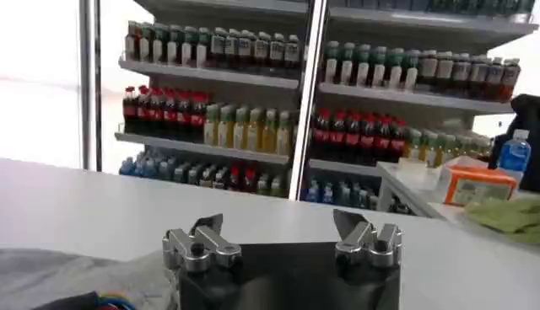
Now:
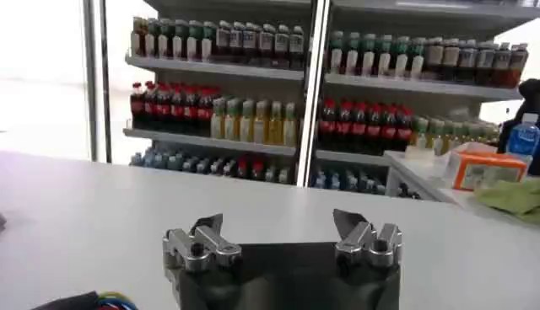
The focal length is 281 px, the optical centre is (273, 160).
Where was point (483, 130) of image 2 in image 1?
[476, 143]
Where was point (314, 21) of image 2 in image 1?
[309, 30]
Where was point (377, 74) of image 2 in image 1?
[371, 85]
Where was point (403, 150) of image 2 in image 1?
[396, 161]
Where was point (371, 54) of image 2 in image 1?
[366, 64]
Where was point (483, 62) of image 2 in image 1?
[476, 76]
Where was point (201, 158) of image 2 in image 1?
[193, 165]
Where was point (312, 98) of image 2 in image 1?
[306, 106]
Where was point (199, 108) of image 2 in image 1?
[192, 114]
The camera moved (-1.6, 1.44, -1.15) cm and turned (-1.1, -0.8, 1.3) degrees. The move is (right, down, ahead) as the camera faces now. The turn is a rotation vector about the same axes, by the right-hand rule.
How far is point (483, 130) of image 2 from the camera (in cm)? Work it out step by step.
In image 1: (476, 143)
Lens distortion: small
Corrected for the turn = (476, 143) rotated by (1.1, 0.8, -1.3) degrees = (482, 133)
Shift in y = 133 - 130 = 3 px, too small to triangulate
Estimated depth: about 126.8 cm
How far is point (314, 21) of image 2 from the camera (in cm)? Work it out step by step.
In image 1: (309, 30)
Lens distortion: small
Corrected for the turn = (309, 30) rotated by (1.1, 0.8, -1.3) degrees = (310, 22)
Shift in x = 310 - 314 = -4 px, too small to triangulate
Estimated depth: about 110.8 cm
